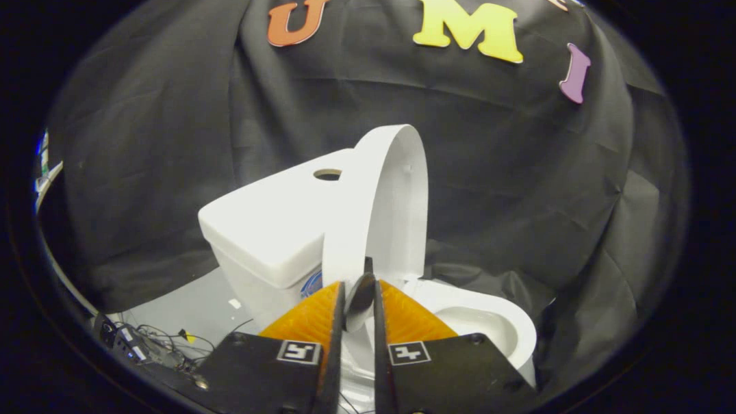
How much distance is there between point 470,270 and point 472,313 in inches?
26.70

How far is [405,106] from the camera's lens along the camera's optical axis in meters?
0.750

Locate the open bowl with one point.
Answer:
(493, 320)

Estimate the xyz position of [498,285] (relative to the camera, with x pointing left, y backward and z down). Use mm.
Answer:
(-704, -965, 497)

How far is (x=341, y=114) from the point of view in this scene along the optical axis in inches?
33.56

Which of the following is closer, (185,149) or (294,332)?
(294,332)

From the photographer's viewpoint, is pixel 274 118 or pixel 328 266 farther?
pixel 274 118

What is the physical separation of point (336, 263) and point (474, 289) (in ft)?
3.690

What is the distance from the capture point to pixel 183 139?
66.2cm

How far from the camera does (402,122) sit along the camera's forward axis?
31.15 inches

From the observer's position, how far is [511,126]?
2.101 ft

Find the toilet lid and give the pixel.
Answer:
[378, 204]

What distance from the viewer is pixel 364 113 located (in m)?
0.820

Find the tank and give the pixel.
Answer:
(270,224)

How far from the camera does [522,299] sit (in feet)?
2.821

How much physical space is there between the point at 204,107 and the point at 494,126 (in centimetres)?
122.4

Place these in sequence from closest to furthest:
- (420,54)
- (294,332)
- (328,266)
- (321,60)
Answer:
(294,332) → (328,266) → (420,54) → (321,60)

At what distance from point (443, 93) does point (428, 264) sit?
3.087 ft

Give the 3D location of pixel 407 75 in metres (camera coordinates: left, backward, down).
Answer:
(-0.151, -0.672, -0.559)

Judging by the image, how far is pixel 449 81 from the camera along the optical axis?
632 millimetres
